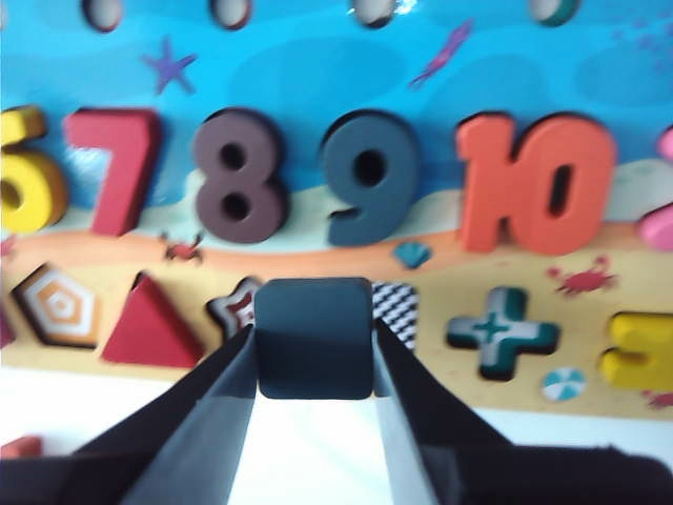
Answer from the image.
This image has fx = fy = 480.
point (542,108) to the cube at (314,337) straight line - 8.5cm
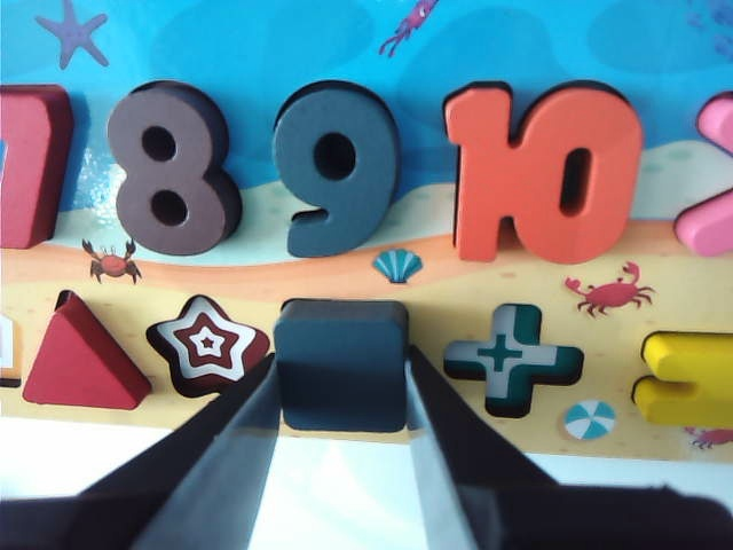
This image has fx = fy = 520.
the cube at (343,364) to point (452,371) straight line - 3.9cm
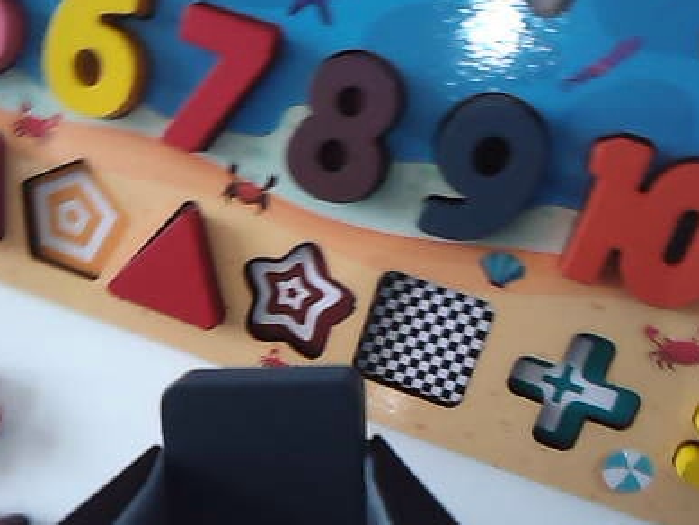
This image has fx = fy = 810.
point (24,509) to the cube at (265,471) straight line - 16.6cm
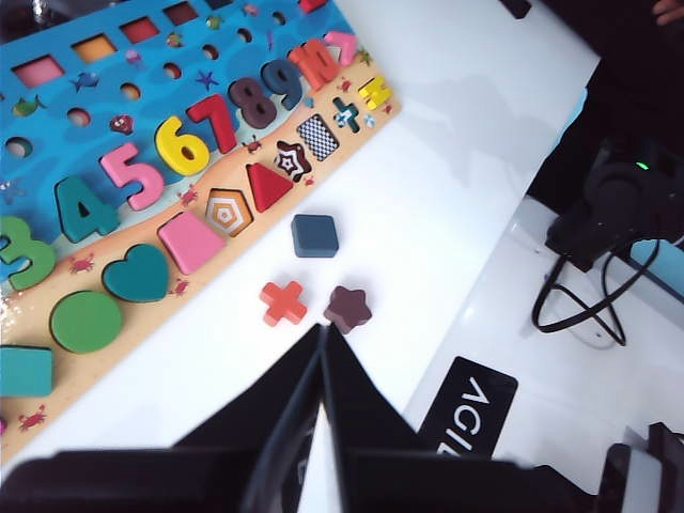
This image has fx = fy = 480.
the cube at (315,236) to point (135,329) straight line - 13.3cm
